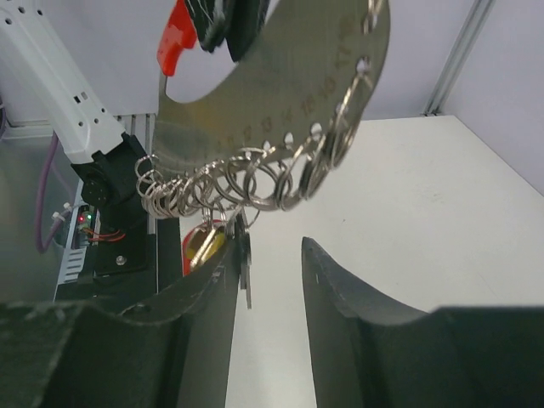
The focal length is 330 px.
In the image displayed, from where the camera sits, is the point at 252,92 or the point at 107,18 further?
the point at 107,18

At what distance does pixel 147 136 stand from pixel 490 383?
735 mm

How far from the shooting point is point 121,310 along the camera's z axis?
42.2 centimetres

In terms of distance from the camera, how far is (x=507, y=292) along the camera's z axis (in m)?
0.493

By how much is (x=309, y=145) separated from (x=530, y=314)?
65mm

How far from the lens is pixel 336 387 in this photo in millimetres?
77

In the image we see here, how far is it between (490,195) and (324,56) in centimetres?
69.7

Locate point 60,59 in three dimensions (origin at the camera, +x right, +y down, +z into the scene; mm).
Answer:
(-228, -160, 352)

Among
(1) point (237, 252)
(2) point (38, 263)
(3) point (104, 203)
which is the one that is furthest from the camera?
(2) point (38, 263)

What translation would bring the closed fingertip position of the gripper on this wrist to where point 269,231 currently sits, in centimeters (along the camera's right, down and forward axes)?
(-0.5, 2.0, 38.8)

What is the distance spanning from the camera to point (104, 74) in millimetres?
660

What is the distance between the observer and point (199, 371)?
2.86 inches

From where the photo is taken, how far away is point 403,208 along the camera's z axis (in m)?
0.600

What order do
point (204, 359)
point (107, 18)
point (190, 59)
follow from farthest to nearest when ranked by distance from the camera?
point (190, 59) → point (107, 18) → point (204, 359)

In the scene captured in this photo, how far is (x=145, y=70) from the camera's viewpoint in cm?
67.4

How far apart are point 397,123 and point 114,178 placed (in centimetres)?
66.0

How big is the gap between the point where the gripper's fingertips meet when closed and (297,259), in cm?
36.1

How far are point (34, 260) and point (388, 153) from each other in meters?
0.667

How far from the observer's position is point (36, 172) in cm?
58.4

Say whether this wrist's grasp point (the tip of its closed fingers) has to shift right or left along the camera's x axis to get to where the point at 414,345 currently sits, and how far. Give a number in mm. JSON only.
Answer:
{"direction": "right", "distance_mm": 20}

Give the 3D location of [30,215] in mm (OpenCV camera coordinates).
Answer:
(-383, 11, 517)

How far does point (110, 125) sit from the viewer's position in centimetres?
40.1

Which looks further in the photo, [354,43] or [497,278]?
[497,278]

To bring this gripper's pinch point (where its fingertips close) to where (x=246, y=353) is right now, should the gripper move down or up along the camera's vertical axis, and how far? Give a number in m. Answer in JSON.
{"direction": "down", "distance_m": 0.159}

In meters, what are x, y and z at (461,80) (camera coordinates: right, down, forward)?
(0.467, -0.318, 0.816)

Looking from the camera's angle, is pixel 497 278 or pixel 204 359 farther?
pixel 497 278

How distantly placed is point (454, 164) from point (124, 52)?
71.1 cm
